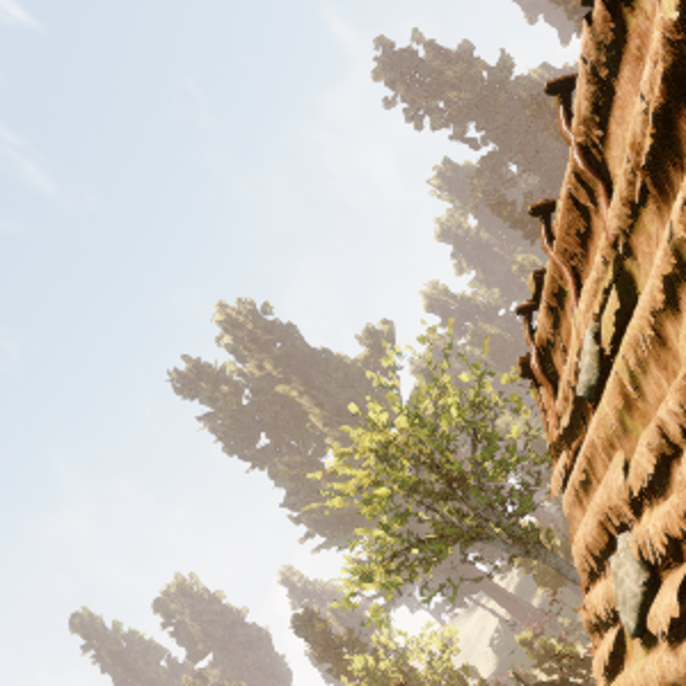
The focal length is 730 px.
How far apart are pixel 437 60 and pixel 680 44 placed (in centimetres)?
8620

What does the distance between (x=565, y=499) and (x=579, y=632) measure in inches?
2688

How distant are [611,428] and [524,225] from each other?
63.1 m

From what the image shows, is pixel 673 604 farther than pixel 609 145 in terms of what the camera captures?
No

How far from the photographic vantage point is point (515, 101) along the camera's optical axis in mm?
83928

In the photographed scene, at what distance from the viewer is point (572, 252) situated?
8340 mm

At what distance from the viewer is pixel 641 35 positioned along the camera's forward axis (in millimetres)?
6017

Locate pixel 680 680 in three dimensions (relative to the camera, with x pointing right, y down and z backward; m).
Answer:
(2.89, 2.87, -5.59)

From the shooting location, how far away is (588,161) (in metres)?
7.16

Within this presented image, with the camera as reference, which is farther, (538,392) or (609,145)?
(538,392)

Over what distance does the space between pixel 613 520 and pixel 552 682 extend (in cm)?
2265

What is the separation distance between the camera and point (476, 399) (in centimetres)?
3051

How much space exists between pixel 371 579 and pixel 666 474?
77.1 feet

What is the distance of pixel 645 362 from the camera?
6140 mm

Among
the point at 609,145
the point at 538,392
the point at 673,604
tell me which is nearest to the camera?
the point at 673,604

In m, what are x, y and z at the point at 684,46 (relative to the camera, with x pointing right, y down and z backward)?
(2.26, -1.86, -5.11)

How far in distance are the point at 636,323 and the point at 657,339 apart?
25 cm

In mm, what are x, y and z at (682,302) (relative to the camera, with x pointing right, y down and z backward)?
(2511, -257, -5356)

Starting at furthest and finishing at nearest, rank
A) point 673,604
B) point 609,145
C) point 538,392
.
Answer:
point 538,392
point 609,145
point 673,604

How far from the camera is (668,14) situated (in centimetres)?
494

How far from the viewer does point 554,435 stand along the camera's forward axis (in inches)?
394

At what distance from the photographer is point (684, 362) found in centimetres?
504

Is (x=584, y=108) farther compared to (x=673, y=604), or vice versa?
(x=584, y=108)
